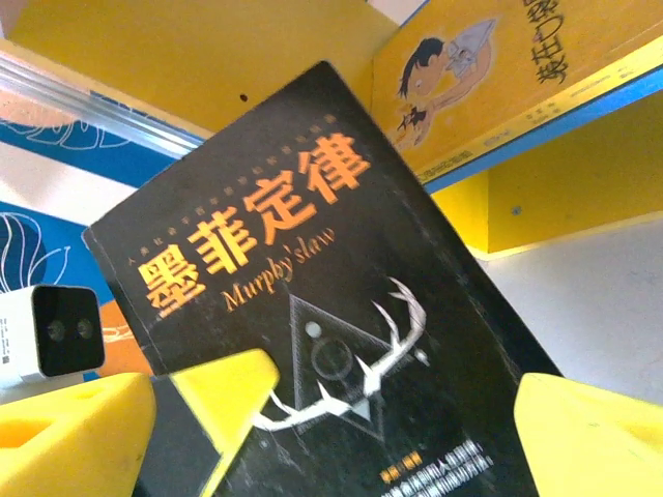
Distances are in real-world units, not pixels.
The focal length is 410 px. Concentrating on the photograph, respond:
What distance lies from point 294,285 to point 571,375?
243mm

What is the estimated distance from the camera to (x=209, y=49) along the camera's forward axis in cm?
27.8

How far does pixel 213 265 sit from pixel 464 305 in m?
0.11

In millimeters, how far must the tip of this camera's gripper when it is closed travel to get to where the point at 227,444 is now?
78

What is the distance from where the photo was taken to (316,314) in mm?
173

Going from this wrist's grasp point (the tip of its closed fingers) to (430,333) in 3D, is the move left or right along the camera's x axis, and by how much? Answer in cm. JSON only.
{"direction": "right", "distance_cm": 3.9}

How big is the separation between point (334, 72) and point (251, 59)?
0.14 meters

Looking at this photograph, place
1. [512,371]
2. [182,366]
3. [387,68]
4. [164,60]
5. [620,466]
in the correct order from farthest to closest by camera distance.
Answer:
[387,68] → [164,60] → [182,366] → [512,371] → [620,466]

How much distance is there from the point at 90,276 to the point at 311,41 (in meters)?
0.64

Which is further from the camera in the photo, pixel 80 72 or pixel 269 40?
pixel 269 40

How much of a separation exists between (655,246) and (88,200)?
861 millimetres

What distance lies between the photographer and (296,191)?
181 mm

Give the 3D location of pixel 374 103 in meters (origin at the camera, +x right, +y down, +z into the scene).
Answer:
(0.038, -0.124, 0.347)

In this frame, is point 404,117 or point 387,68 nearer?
point 404,117

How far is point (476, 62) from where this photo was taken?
253mm

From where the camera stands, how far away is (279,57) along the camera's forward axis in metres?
0.31

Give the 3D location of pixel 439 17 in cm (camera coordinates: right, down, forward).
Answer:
(8.1, -17.1, 29.8)

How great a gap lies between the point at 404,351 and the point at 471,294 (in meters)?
0.04

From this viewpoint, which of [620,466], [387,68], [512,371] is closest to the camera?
[620,466]

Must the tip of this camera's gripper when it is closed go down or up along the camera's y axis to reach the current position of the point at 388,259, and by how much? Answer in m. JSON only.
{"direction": "up", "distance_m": 0.029}

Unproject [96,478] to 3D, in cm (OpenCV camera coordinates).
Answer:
(-4.2, 4.2, 7.3)

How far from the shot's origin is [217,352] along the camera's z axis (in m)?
0.18

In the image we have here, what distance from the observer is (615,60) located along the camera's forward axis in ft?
0.57

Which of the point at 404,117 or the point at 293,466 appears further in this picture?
the point at 404,117

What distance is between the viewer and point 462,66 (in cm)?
26.3

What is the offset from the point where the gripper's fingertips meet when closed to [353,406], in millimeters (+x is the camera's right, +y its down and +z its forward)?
(9, 31, 71)

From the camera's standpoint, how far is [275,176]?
18.3cm
